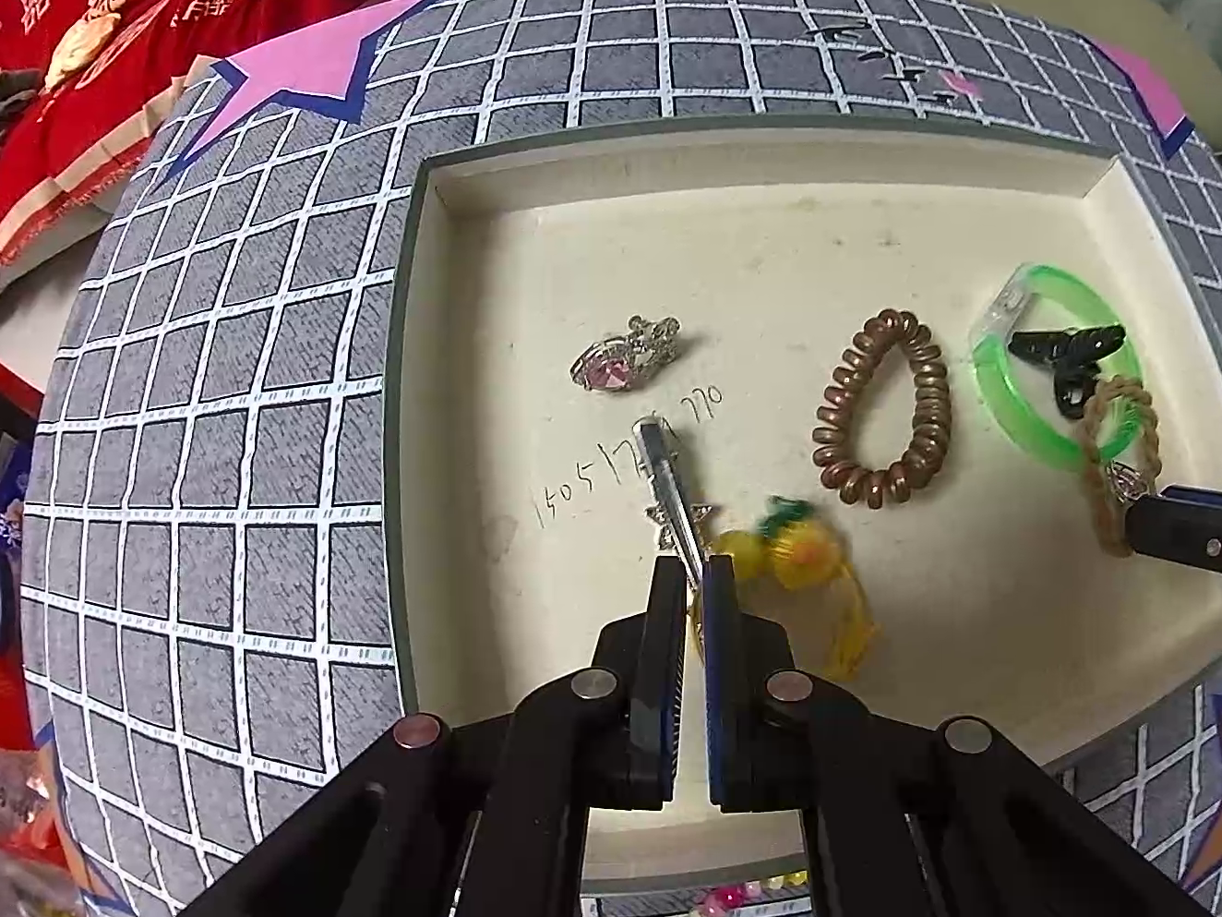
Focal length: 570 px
The grey grid-pattern cloth at pixel (x=228, y=441) stays where it is. Does the silver hair clip need to be moved left or right to reach it?
=> left
In the image, to move the cream tray at pixel (x=783, y=211) to the pink-stone brooch, is the direction down or up?
=> down
Which way must the pink-stone brooch move to reach the grey grid-pattern cloth at pixel (x=228, y=441), left or right?
=> left
In the displayed image, does the cream tray at pixel (x=783, y=211) lie down or up relative to the silver hair clip?
=> up
What vertical direction in the picture is the yellow charm from the pink-stone brooch, up or down?
=> down
If you start at the grey grid-pattern cloth at pixel (x=228, y=441) and move toward the cream tray at pixel (x=783, y=211) in the picture, do you go down or up?
=> up
Compared with the yellow charm, is the grey grid-pattern cloth at pixel (x=228, y=441) further right or left in the photo?
=> left
